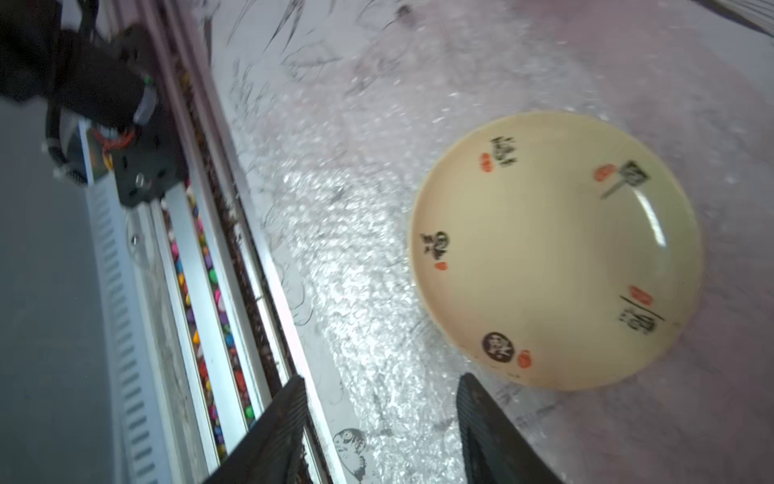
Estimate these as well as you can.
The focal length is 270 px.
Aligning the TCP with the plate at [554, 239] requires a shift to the right.
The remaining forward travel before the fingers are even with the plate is 9.5 centimeters.
